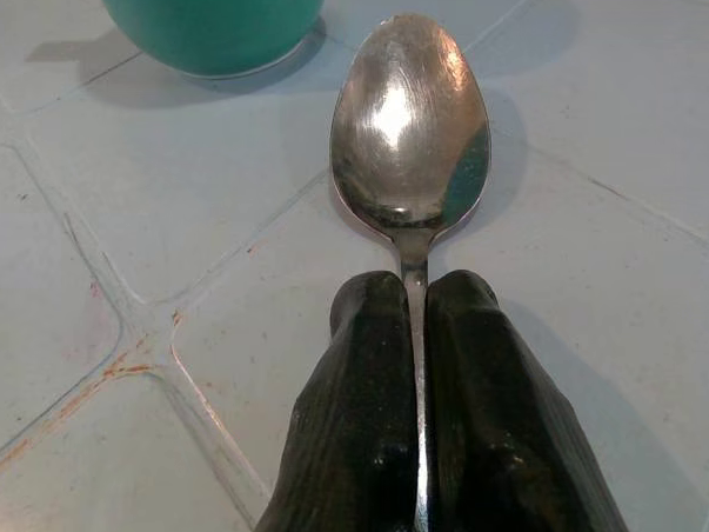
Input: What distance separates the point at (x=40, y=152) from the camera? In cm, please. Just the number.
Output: 15.5
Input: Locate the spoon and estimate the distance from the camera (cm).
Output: (x=408, y=126), 11.8 centimeters
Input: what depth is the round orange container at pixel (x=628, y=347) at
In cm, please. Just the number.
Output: no round orange container in view
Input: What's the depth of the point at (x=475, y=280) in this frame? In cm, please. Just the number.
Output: 9.3
